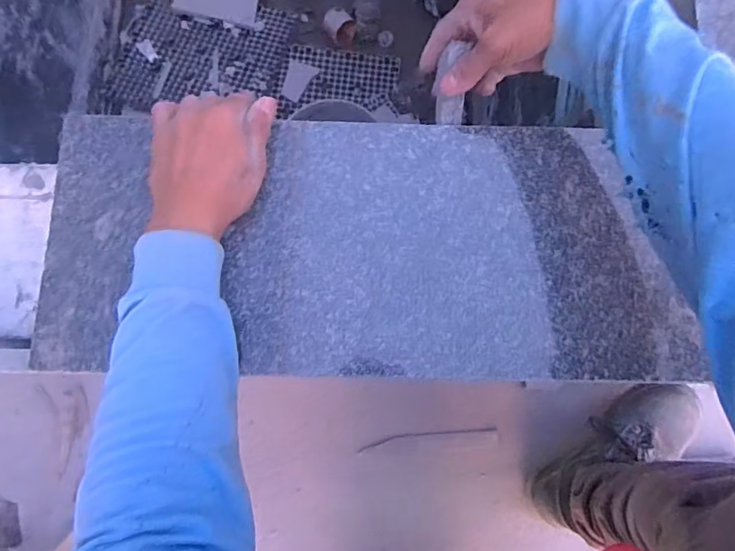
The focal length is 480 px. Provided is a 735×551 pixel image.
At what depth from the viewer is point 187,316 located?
0.328 m

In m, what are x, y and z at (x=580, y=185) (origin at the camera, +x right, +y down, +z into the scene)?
(0.185, -0.078, 0.416)

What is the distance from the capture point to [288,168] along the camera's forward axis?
40.8 cm

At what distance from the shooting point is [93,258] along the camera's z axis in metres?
0.389

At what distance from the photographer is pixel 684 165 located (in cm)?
29.1

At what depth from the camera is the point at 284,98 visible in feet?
5.294

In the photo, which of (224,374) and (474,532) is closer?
(224,374)

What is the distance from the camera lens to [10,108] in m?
1.207

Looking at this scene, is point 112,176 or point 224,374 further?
point 112,176

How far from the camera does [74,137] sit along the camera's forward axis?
1.343ft

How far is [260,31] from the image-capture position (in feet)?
5.444

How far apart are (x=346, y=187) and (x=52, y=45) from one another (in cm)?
139.9

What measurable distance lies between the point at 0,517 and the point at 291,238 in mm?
758

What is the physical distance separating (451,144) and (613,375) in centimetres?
23.2

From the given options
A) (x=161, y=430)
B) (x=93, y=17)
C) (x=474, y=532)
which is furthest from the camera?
(x=93, y=17)

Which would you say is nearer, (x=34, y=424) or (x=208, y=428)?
(x=208, y=428)

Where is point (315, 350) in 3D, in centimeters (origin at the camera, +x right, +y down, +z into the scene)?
(-4.1, 5.9, 37.9)

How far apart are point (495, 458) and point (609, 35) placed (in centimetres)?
66.8

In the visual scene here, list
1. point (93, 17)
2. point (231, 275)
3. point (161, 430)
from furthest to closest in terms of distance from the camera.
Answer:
point (93, 17)
point (231, 275)
point (161, 430)

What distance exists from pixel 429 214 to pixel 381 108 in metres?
1.255

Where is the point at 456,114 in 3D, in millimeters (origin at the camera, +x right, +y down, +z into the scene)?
(79, -144, 428)

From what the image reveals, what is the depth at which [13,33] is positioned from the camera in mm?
1212

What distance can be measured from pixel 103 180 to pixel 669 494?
1.844 ft
